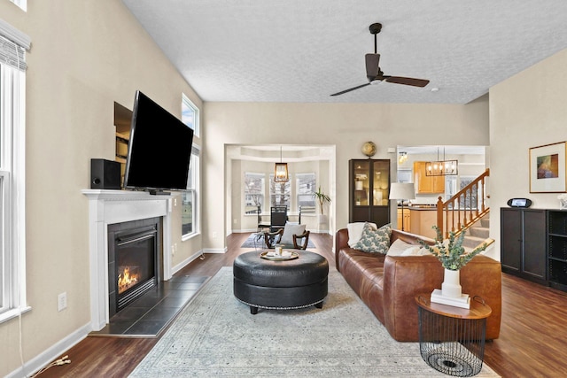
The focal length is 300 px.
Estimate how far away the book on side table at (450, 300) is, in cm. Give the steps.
Edge pixels: (430, 295), (470, 302)
True size ≈ 29.5 cm
Size in the image = √((470 − 430)² + (302 − 295)²) = 41 px
Depth = focal length × true size ÷ size in the image = 300 × 29.5 ÷ 41 = 215.9 cm
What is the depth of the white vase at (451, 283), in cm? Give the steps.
Edge pixels: (451, 270), (451, 297)
True size ≈ 20.3 cm
Size in the image = 297 − 270 = 27 px
Depth = focal length × true size ÷ size in the image = 300 × 20.3 ÷ 27 = 225.6 cm
